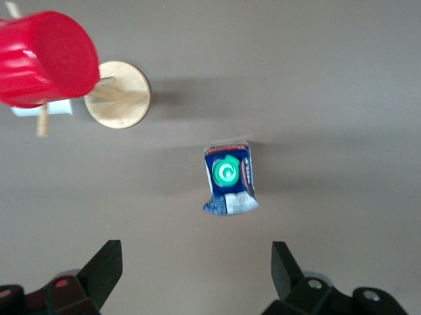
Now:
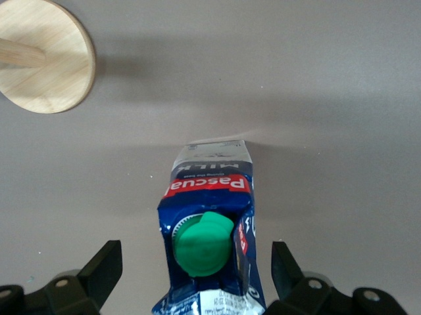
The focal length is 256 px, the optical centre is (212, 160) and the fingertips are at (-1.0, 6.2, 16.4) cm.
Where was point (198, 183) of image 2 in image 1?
[222, 148]
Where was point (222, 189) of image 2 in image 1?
[234, 149]
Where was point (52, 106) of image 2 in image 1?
[124, 123]
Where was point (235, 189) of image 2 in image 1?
[240, 149]
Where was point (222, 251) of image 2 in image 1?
[235, 173]
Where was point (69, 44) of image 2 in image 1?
[136, 86]
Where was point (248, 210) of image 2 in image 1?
[246, 157]
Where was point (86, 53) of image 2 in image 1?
[146, 90]
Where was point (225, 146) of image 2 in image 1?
[233, 142]
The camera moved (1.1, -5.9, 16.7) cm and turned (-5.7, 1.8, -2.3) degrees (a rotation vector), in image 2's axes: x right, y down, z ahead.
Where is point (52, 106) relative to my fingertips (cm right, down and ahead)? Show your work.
Match in image 1: (124, 123)
Lens distortion: small
Without the rotation = (124, 123) rotated by (5.7, -1.8, 2.3) degrees = (115, 92)
Shift in x = 115 - 52 = 63 px
Pixels from centre = 115 - 212 = -97 px
Depth = (focal length × move right - pixels from centre × move ahead) / shift = (256 × 1.1 - (-97) × 16.7) / 63 = (281.6 - (-1619.9)) / 63 = 1901.5 / 63 = 30.2 cm
Right of the camera ≈ -19.1 cm
Down from the camera ≈ -6.4 cm
Offset = (right, down, depth) - fingertips = (-19.1, -6.4, 30.2) - (-1.0, 6.2, 16.4) = (-18.1, -12.6, 13.8) cm
Between the fingers? no
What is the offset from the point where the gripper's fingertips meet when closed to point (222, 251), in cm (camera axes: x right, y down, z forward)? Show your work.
Match in image 1: (235, 173)
Lens distortion: small
Without the rotation = (235, 173) rotated by (5.7, -1.8, 2.3) degrees = (227, 148)
Shift in y = 148 - 251 = -103 px
Pixels from centre = 148 - 160 = -12 px
Depth = (focal length × move down - pixels from centre × move ahead) / shift = (256 × (-5.9) - (-12) × 16.7) / (-103) = (-1510.4 - (-200.4)) / (-103) = -1310 / (-103) = 12.7 cm
Right of the camera = (x - centre x) × depth / focal length = (222 - 212) × 12.7 / 256 = 0.5 cm
Down from the camera = (y - centre y) × depth / focal length = (251 - 160) × 12.7 / 256 = 4.5 cm
Offset = (right, down, depth) - fingertips = (0.5, 4.5, 12.7) - (-1.0, 6.2, 16.4) = (1.5, -1.7, -3.7) cm
Between the fingers? no
